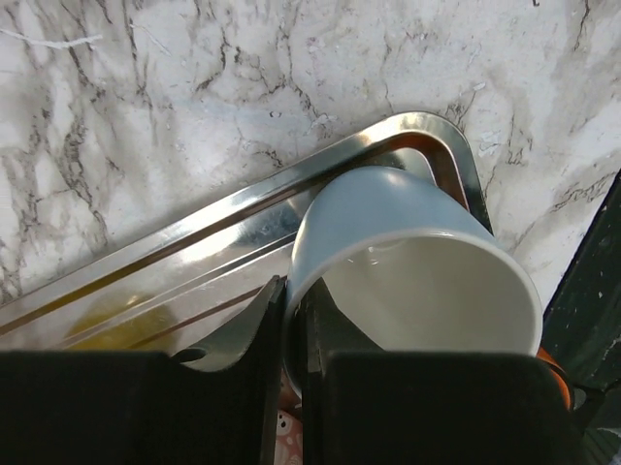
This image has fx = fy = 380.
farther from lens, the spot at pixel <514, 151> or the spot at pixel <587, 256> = the spot at pixel <587, 256>
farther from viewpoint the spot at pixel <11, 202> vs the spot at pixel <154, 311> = the spot at pixel <154, 311>
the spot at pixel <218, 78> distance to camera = 183 millimetres
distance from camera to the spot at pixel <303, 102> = 191 millimetres
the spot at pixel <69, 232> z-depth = 209 millimetres
